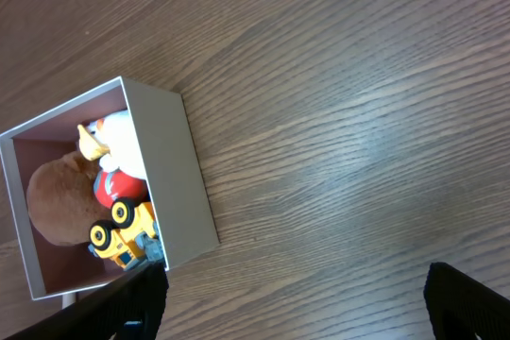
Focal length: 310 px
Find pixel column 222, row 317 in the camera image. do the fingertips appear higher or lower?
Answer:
higher
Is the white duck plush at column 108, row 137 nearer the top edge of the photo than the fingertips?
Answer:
yes
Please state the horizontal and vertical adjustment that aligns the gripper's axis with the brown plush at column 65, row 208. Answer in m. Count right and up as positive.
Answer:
-0.258, -0.113
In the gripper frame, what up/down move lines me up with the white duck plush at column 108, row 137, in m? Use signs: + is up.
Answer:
-0.040
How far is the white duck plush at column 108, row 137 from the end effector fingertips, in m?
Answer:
0.332
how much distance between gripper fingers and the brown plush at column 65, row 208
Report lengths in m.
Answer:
0.358
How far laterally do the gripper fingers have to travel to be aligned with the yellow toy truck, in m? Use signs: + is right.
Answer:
-0.185
